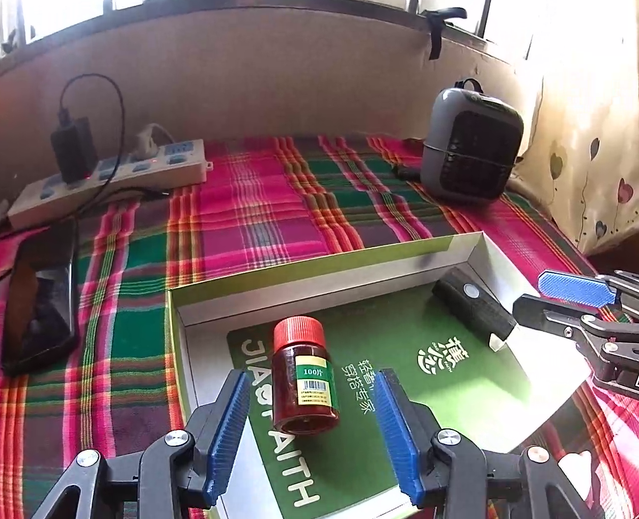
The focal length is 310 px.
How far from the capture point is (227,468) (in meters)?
0.07

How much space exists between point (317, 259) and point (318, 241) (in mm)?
70

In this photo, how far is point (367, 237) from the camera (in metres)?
0.27

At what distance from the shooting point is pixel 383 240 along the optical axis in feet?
0.87

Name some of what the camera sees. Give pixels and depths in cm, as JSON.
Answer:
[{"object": "dark phone", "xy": [38, 316], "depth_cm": 15.6}, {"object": "shallow open box", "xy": [326, 268], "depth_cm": 19.4}, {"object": "plaid-covered desk", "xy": [260, 214], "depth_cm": 27.4}, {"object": "small amber pill bottle", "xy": [305, 377], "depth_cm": 13.1}, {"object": "white power strip", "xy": [149, 175], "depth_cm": 28.2}]

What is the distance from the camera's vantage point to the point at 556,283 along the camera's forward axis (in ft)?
0.55

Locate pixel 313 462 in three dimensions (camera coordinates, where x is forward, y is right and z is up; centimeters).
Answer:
(12.8, -0.2, -9.7)

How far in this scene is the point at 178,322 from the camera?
0.16 meters

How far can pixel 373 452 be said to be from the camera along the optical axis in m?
0.14

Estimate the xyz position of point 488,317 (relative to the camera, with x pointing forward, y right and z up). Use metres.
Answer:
(0.187, 0.114, -0.036)

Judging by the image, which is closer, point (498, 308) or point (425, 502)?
point (425, 502)

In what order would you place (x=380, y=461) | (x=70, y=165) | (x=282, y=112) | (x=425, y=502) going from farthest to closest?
(x=282, y=112) → (x=70, y=165) → (x=380, y=461) → (x=425, y=502)

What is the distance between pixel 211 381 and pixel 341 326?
0.09 m

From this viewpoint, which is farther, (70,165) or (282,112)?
(282,112)

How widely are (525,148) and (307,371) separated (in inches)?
22.47

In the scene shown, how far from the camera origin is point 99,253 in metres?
0.22

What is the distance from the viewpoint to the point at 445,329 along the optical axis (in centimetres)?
20.0

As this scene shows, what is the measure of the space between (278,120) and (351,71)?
0.12 metres
